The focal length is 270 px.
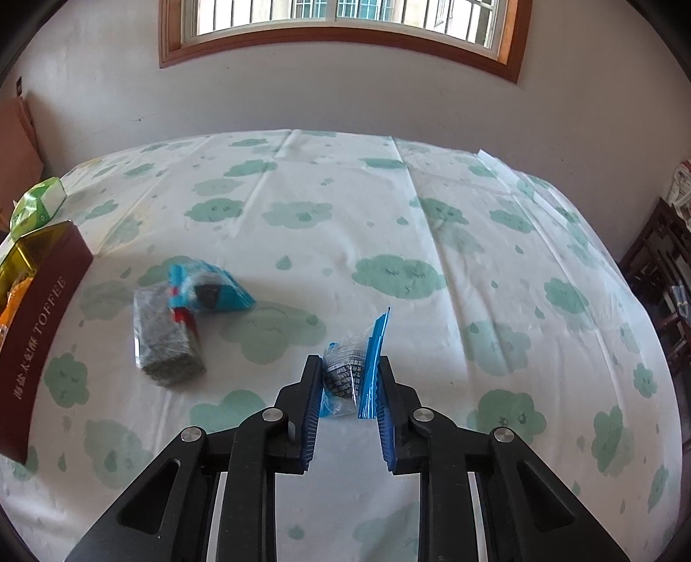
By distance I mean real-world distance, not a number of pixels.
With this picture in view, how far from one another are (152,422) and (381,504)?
5.28 inches

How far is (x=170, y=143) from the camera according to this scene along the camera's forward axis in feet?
1.365

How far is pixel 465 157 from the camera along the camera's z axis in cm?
42.3

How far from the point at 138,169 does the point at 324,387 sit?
0.486 metres

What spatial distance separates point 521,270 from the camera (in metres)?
0.223

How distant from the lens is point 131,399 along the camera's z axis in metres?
0.116

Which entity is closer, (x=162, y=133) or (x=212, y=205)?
(x=212, y=205)

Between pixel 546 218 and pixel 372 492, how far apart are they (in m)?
0.405

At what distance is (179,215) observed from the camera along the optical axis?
0.786 feet

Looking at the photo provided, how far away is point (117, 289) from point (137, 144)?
142.3 cm

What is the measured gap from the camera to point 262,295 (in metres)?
0.179

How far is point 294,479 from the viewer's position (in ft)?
0.342

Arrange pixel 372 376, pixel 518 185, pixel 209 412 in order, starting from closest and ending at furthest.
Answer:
pixel 372 376
pixel 209 412
pixel 518 185

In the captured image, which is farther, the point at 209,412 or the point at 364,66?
the point at 364,66

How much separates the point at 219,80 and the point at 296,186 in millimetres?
1035

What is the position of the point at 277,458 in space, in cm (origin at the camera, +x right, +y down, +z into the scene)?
(-1.8, 4.7, 5.9)

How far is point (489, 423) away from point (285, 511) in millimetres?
124

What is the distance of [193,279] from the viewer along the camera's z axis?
0.477 feet

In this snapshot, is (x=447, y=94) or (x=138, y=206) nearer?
(x=138, y=206)

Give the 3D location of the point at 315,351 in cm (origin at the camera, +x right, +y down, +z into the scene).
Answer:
(-1.8, 4.1, 15.5)

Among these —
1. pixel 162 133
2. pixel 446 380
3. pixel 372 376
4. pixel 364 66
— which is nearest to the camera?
pixel 372 376

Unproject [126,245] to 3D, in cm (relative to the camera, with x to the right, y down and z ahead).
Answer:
(-22.2, -4.0, 20.6)

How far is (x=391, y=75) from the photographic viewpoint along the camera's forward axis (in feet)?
2.640
